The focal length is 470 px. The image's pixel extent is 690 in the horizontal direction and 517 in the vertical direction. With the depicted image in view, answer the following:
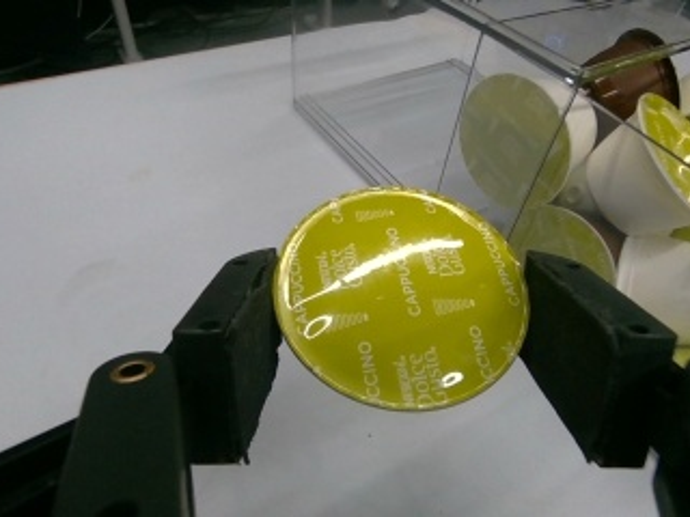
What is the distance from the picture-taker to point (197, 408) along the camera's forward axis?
7.3cm

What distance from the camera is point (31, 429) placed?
0.671 feet

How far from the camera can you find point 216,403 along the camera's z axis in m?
0.07

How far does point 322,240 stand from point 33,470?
0.06 m

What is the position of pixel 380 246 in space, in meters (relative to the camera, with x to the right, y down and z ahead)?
(0.007, -0.002, 0.098)

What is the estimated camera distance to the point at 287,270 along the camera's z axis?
95mm

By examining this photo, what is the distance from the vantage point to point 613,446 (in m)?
0.07

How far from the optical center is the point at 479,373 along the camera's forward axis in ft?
0.29

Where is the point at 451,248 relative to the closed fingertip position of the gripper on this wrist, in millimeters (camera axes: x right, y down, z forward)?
(11, -10, -14)

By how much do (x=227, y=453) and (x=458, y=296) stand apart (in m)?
0.05

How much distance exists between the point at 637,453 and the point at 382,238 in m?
0.06

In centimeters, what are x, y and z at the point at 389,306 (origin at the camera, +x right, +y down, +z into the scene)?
(0.9, 1.0, 9.3)

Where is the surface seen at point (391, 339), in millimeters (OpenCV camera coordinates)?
(9, 16, 91)

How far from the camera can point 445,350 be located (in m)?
0.09

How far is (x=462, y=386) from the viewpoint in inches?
3.47

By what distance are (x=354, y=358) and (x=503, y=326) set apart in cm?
3.1

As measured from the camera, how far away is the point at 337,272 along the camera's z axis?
0.312ft

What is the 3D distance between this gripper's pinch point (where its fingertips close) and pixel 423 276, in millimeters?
19

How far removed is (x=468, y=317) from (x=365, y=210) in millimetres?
32
